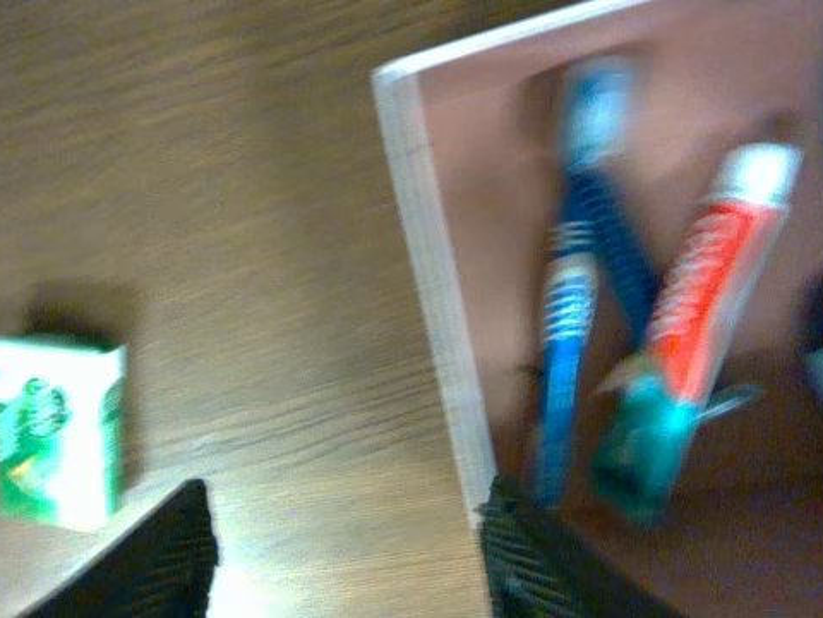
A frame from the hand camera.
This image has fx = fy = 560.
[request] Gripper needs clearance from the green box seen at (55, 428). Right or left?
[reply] right
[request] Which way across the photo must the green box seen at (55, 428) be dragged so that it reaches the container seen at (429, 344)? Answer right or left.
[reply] right
